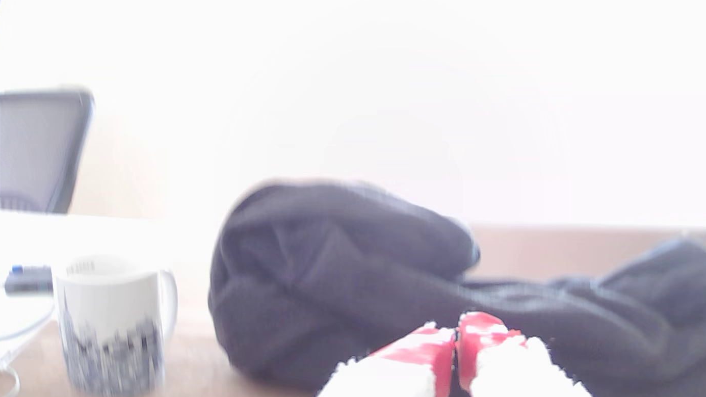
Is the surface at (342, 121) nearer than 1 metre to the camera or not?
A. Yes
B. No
B

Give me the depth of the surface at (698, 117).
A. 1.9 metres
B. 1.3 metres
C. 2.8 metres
A

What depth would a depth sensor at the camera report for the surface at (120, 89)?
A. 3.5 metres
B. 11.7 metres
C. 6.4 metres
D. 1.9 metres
D

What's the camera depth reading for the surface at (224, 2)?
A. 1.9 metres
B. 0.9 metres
A

